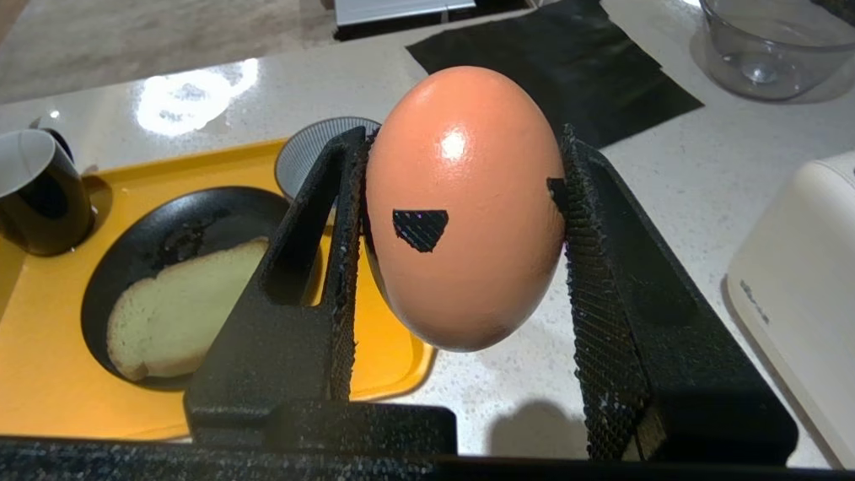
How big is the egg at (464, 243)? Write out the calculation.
Actual size ≈ 5.7 cm
Opposite edges: (464, 67), (464, 350)
Size in pixels = 350 - 67 = 283 px
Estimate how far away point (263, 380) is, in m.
0.069
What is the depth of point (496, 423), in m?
0.385
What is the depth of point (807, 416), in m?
0.369
